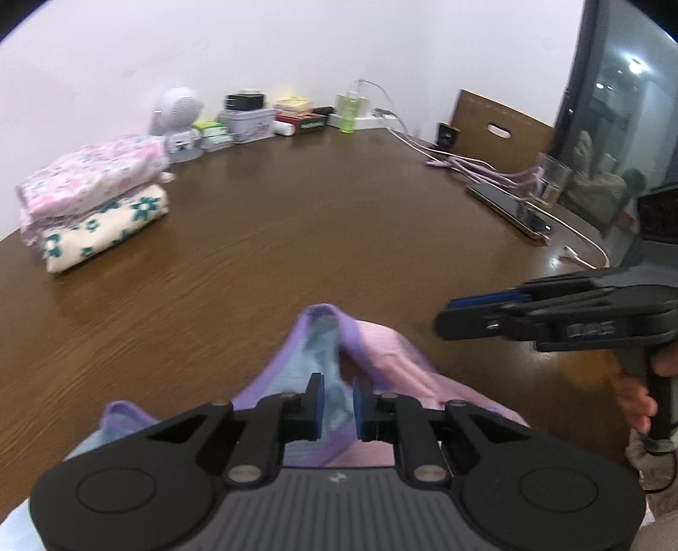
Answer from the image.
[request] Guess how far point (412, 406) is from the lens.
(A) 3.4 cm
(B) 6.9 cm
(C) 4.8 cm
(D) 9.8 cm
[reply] (D) 9.8 cm
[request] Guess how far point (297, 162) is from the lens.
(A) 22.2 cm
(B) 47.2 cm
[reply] (B) 47.2 cm
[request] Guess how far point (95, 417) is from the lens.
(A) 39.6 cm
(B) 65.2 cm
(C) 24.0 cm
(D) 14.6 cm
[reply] (D) 14.6 cm
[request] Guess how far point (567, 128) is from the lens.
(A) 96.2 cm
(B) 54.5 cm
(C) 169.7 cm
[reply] (A) 96.2 cm
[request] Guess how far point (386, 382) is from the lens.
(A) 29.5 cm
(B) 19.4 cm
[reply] (B) 19.4 cm
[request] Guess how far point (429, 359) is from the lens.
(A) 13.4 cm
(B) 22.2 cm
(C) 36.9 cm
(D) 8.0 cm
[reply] (B) 22.2 cm
